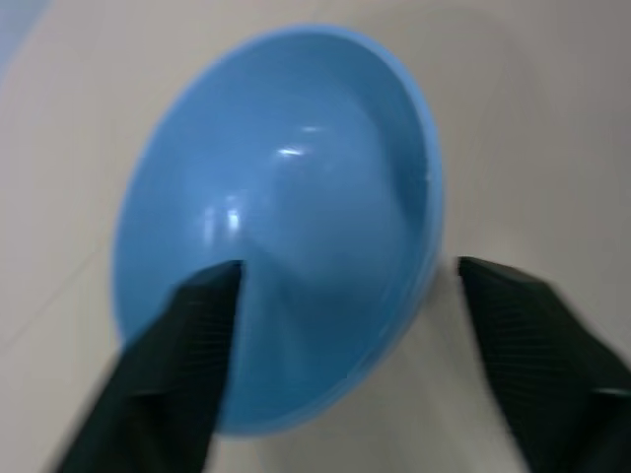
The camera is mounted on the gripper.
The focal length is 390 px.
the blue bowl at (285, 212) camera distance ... 17.9 cm
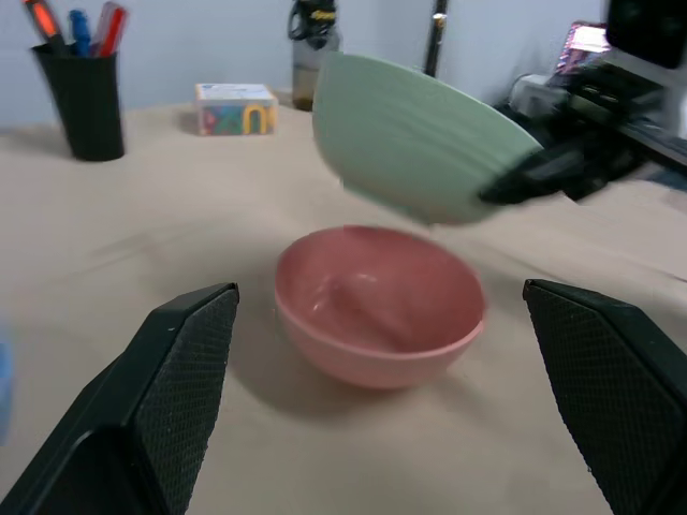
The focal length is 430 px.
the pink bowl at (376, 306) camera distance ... 31.4 cm
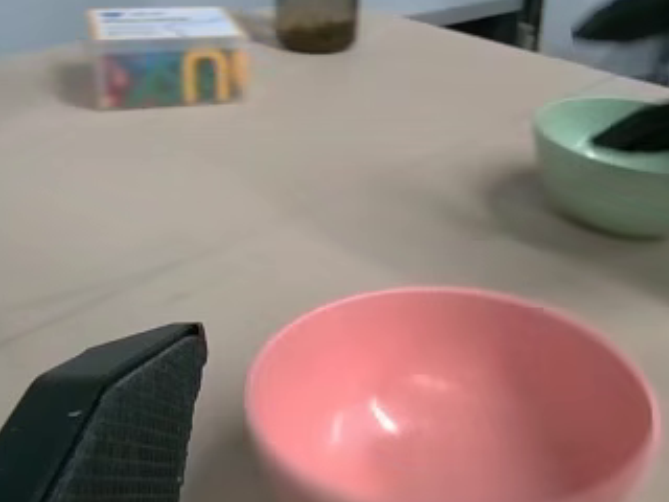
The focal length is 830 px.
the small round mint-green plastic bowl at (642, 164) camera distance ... 43.4 cm
